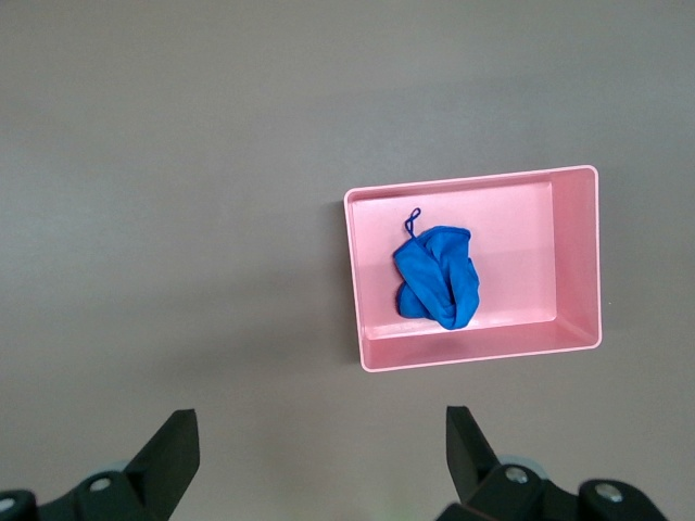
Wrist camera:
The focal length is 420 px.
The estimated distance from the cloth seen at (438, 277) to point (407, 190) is 13.4cm.
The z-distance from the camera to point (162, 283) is 63.3cm.
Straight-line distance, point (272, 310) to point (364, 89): 35.1cm.
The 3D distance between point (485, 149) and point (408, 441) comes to 46.7cm.
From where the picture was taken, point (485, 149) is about 60.7cm away.
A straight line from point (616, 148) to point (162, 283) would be 70.2cm long.
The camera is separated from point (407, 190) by 61.4cm.
